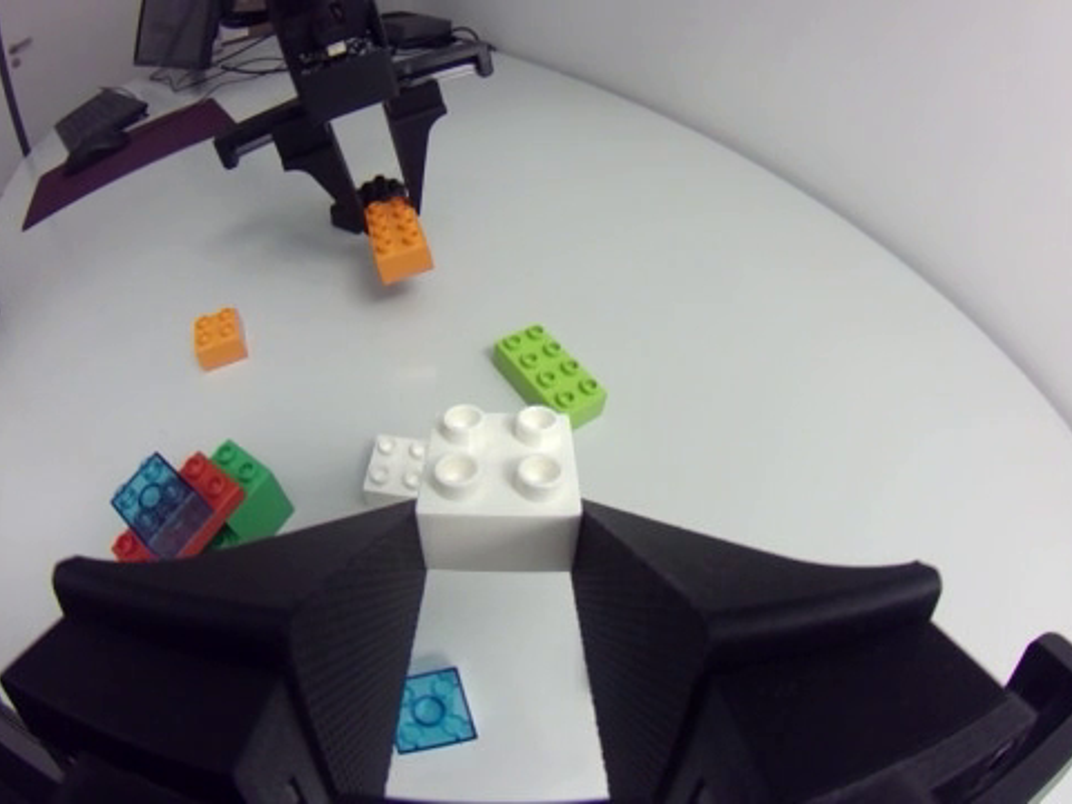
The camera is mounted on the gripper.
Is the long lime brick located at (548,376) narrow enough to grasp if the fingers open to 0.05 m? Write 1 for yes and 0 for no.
1
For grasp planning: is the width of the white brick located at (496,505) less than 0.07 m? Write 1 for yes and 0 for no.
1
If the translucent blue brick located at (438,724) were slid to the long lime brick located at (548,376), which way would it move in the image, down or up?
up
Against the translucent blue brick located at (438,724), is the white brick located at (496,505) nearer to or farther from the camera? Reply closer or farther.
closer
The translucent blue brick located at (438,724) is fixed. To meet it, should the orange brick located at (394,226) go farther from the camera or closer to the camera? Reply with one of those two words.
closer
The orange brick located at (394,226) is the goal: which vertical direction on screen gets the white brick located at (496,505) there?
up
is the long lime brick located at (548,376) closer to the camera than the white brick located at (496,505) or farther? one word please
farther
